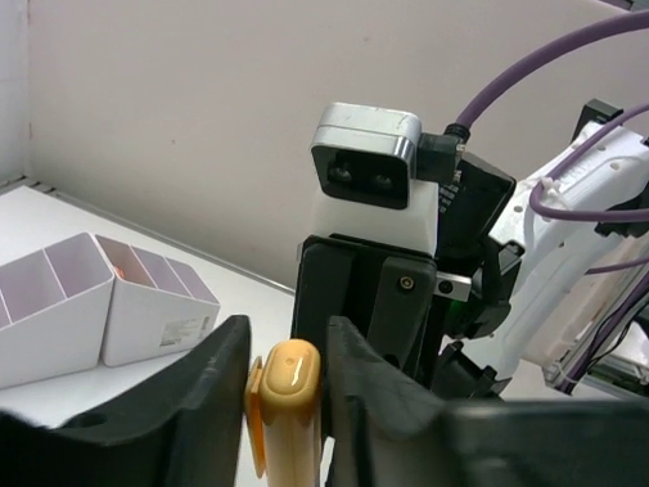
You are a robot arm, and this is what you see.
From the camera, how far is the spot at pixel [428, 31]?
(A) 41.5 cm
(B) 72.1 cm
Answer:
B
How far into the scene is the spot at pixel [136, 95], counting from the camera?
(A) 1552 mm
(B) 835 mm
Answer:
B
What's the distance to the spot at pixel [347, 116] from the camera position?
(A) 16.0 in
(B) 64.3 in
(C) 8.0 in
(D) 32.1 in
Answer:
C
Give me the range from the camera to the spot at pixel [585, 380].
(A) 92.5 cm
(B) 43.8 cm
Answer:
A
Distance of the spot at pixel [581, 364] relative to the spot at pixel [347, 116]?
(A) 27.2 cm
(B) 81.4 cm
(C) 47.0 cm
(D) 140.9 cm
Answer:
B
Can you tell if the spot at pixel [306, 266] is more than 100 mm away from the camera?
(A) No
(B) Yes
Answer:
B
